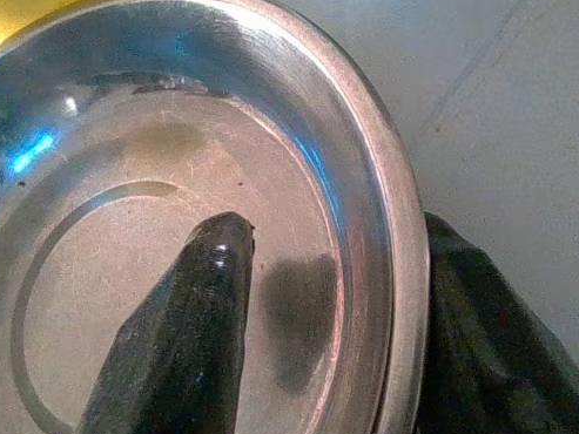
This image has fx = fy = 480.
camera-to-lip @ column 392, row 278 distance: 7 cm.
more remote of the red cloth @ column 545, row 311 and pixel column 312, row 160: Red cloth not visible.
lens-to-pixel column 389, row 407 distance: 7 cm.
